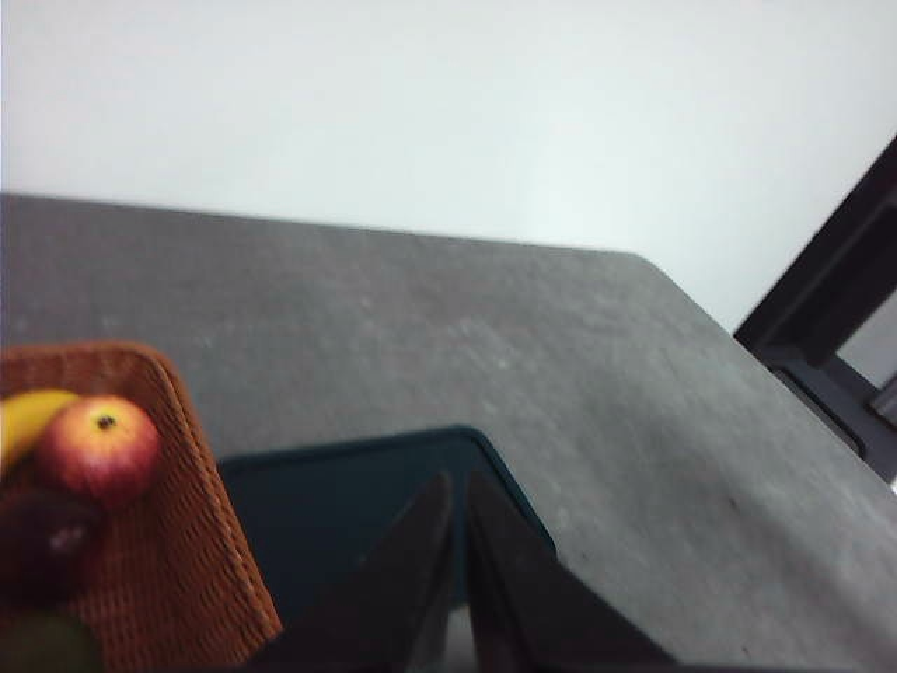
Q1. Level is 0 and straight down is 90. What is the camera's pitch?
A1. Approximately 33°

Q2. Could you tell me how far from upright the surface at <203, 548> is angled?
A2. Approximately 26°

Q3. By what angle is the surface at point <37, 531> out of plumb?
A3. Approximately 60°

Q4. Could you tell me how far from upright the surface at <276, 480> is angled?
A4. Approximately 89°

